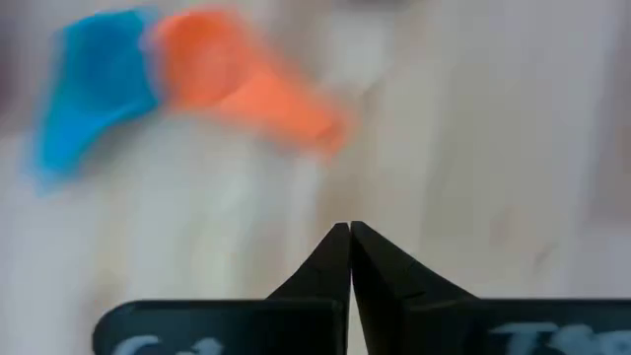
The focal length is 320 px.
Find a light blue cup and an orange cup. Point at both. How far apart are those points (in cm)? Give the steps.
Light blue cup: at (94, 94), depth ≈ 20.9 cm
Orange cup: at (237, 84), depth ≈ 19.8 cm
Gap in the image plane ≈ 9.7 cm
Depth gap = 20.9 - 19.8 = 1.1 cm
Distance = √(gap in the image plane² + depth gap²) = √(9.7² + 1.1²) = 9.8 cm
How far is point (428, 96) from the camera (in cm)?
20.4
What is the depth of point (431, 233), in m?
0.207
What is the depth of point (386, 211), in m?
0.210
